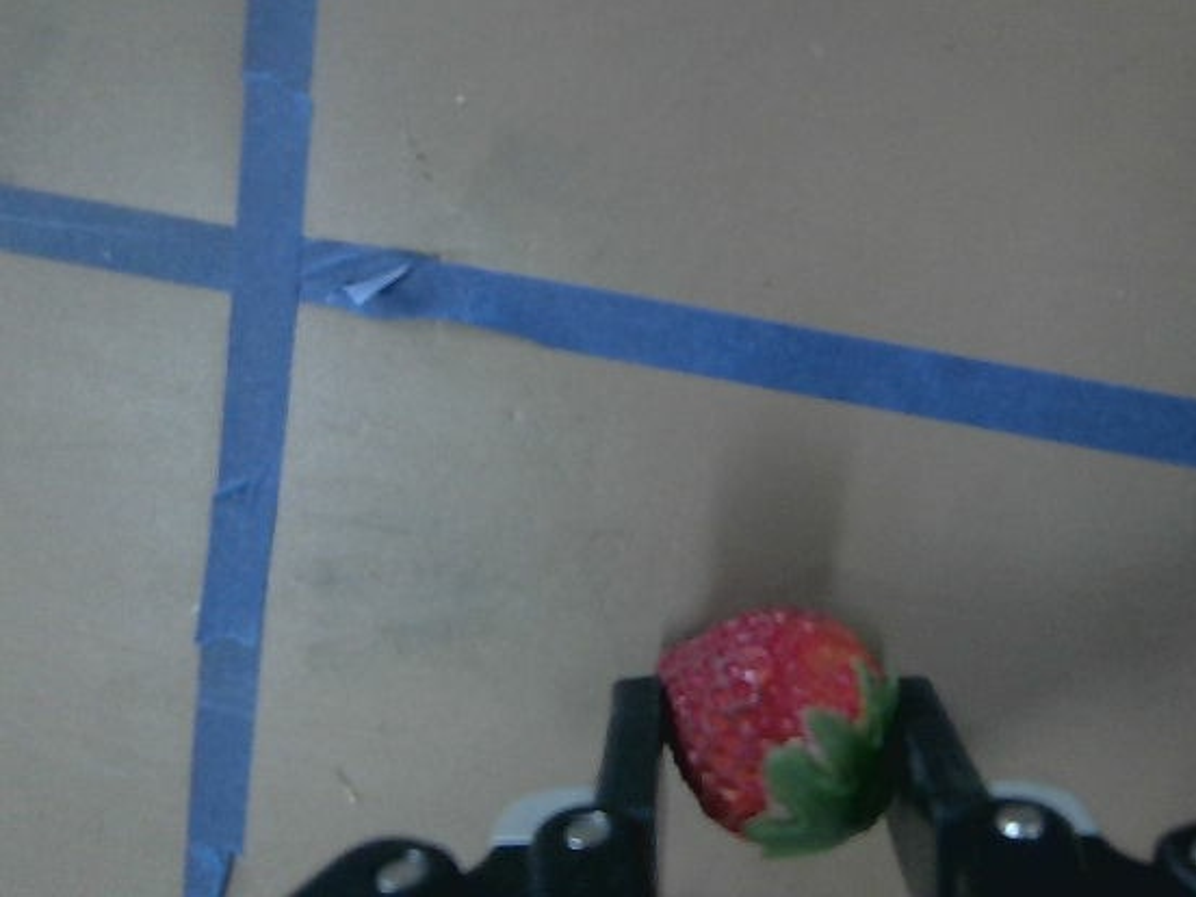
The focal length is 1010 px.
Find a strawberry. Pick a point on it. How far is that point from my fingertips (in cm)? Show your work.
Where the fingertips would meet: at (773, 742), depth ≈ 16.0 cm
Strawberry: at (783, 703), depth ≈ 13.6 cm
Ahead = object depth - fingertip depth = 13.6 - 16.0 = -2.4 cm
Right of the fingertips ≈ 0.0 cm
Down from the fingertips ≈ -1.4 cm
Total distance = √(ahead² + right² + down²) = √((-2.4)² + 0.0² + (-1.4)²) = 2.8 cm
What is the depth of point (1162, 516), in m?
0.149
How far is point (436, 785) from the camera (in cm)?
16.7
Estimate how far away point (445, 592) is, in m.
0.159
